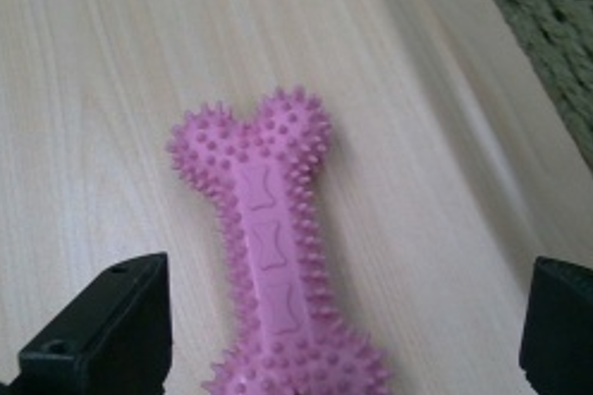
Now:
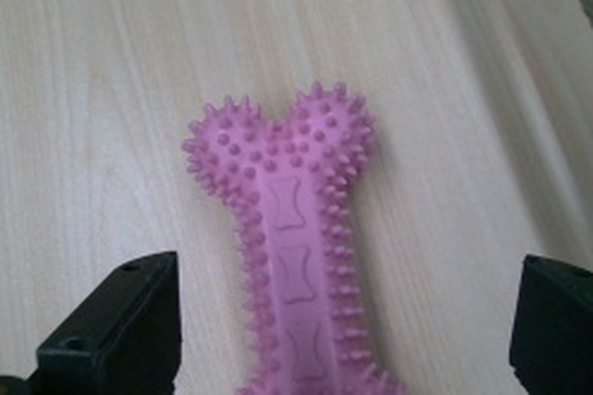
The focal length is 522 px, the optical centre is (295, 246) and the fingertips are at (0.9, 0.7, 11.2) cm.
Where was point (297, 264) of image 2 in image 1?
[269, 236]
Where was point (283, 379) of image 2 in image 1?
[263, 334]
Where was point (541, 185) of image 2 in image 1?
[479, 165]
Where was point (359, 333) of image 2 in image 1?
[327, 292]
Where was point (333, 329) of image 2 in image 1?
[304, 289]
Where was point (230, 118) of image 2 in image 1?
[207, 120]
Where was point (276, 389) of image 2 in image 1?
[257, 343]
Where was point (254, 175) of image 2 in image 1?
[229, 166]
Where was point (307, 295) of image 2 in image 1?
[279, 262]
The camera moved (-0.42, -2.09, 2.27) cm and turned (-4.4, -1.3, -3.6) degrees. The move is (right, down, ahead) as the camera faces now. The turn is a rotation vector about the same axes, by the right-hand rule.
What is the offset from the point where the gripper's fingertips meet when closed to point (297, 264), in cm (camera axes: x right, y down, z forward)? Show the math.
In image 1: (269, 236)
Lens distortion: small
Corrected for the turn = (269, 236) rotated by (4.4, 1.3, 3.6) degrees = (283, 195)
Shift in y = 195 − 264 = -69 px
Pixels from centre = 195 − 246 = -51 px
Depth = (focal length × move down − pixels from centre × move ahead) / shift = (522 × (-2.09) − (-51) × 2.27) / (-69) = (-1090.98 − (-115.77)) / (-69) = -975.21 / (-69) = 14.1 cm
Right of the camera = (x − centre x) × depth / focal length = (297 − 295) × 14.1 / 522 = 0.1 cm
Down from the camera = (y − centre y) × depth / focal length = (264 − 246) × 14.1 / 522 = 0.5 cm
From the fingertips = (right, down, depth) − fingertips = (0.1, 0.5, 14.1) − (0.9, 0.7, 11.2) = (-0.8, -0.2, 2.9) cm
Between the fingers? no
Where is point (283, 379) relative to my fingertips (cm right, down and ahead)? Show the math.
In image 1: (263, 334)
Lens distortion: small
Corrected for the turn = (263, 334) rotated by (4.4, 1.3, 3.6) degrees = (271, 291)
Shift in y = 291 − 379 = -88 px
Pixels from centre = 291 − 246 = 45 px
Depth = (focal length × move down − pixels from centre × move ahead) / shift = (522 × (-2.09) − 45 × 2.27) / (-88) = (-1090.98 − 102.15) / (-88) = -1193.13 / (-88) = 13.6 cm
Right of the camera = (x − centre x) × depth / focal length = (283 − 295) × 13.6 / 522 = -0.3 cm
Down from the camera = (y − centre y) × depth / focal length = (379 − 246) × 13.6 / 522 = 3.5 cm
From the fingertips = (right, down, depth) − fingertips = (-0.3, 3.5, 13.6) − (0.9, 0.7, 11.2) = (-1.2, 2.8, 2.4) cm
Between the fingers? no
